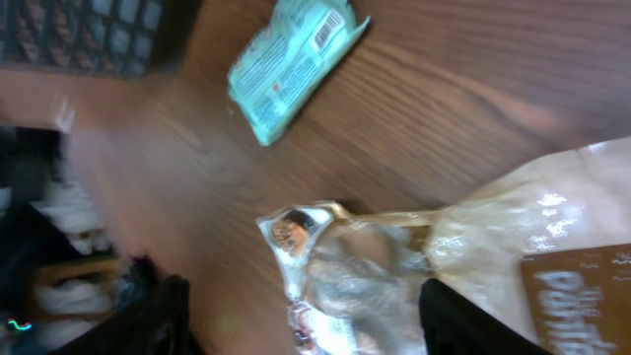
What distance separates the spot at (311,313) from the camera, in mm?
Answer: 221 millimeters.
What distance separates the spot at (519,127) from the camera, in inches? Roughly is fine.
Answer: 7 inches.
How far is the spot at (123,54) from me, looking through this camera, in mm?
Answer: 328 millimeters.
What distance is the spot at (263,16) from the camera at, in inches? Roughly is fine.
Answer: 12 inches.
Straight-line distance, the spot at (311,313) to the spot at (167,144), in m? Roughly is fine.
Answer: 0.30 meters.
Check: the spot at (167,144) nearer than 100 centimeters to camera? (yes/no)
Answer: Yes.
